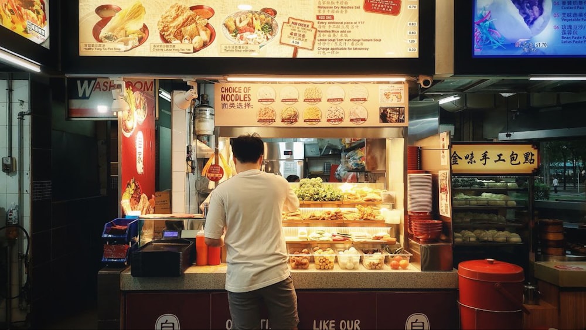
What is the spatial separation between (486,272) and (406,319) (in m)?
0.91

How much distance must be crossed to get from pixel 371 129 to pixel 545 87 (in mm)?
2906

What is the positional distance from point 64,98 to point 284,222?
4.56 metres

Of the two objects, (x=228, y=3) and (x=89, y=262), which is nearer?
(x=228, y=3)

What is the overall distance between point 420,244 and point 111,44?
3.79 m

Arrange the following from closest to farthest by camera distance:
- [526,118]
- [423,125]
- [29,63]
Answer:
1. [29,63]
2. [423,125]
3. [526,118]

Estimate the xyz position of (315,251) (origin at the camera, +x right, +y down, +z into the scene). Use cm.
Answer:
(25, 98, 417)

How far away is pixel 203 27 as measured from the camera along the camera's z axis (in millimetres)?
3695

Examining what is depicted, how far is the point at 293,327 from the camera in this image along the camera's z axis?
9.66ft

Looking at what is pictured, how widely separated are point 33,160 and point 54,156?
843 mm

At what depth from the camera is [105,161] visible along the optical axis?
7.73 meters

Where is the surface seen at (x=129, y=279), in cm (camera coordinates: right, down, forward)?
(-164, 115, 372)

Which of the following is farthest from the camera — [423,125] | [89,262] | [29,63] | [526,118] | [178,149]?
[526,118]

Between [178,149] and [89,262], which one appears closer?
[178,149]

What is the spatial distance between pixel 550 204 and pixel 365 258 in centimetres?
795

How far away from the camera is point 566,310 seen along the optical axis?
12.8ft

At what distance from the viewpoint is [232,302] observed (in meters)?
2.91

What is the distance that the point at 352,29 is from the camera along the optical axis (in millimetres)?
3727

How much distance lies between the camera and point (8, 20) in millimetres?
3049

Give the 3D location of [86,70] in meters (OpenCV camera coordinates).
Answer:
(-2.08, -0.95, 3.72)

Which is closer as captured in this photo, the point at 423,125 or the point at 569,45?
the point at 569,45

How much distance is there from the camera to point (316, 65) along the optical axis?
12.2ft

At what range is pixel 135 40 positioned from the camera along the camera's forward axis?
12.2 feet
